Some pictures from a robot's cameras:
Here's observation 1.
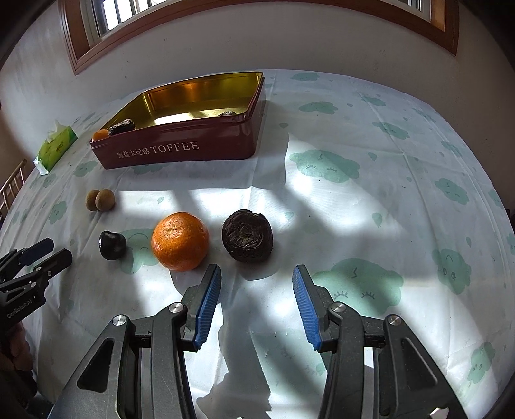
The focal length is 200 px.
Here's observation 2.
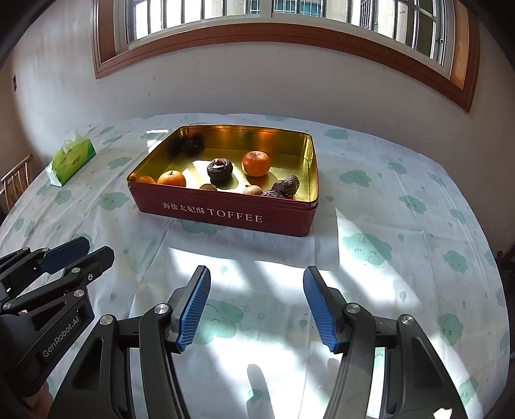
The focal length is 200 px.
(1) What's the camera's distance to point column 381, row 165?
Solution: About 34.2 centimetres from the camera.
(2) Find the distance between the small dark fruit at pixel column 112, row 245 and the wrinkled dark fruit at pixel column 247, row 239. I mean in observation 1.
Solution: approx 11.5 centimetres
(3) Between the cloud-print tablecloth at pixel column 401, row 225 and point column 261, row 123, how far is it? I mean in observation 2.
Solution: It's about 37.3 centimetres.
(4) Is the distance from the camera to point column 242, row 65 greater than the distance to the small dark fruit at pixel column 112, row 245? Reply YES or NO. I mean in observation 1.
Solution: YES.
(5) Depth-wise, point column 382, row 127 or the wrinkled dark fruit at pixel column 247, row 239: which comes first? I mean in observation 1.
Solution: The wrinkled dark fruit at pixel column 247, row 239, by the look of it.
